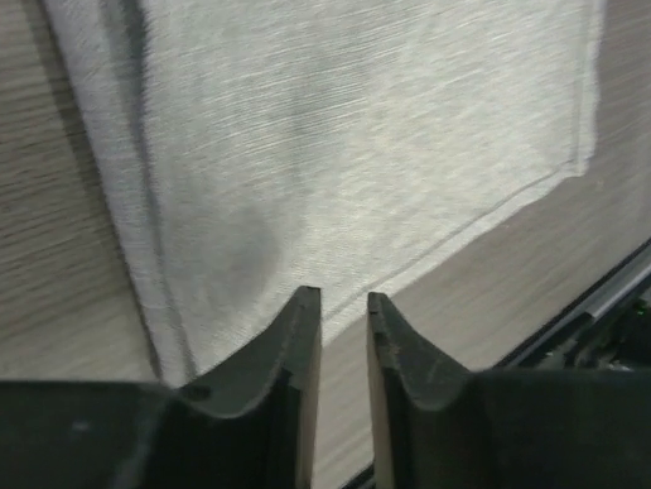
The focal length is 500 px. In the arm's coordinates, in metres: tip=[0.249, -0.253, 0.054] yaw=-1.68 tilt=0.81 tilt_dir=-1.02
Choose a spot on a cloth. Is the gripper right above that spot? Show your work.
Cloth: pixel (322, 108)
Spot straight below the gripper: (276, 256)
Offset right in the picture ≈ 0.020 m
Offset up in the picture ≈ 0.049 m
Picture right, in the arm's axes = (cos(yaw), sin(yaw)) = (cos(-1.68), sin(-1.68)) = (-0.109, -0.994)
Picture up, in the arm's axes = (-sin(yaw), cos(yaw)) = (0.994, -0.109)
Move = offset right × picture right + offset up × picture up = 0.020 × (-0.109, -0.994) + 0.049 × (0.994, -0.109) = (0.047, -0.025) m
Target = tip + move = (0.249, -0.253) + (0.047, -0.025) = (0.296, -0.278) m
Distance to move = √(0.047² + (-0.025)²) = 0.053 m
Lined up (within 0.02 m)? 0.053 ≥ 0.02, so no
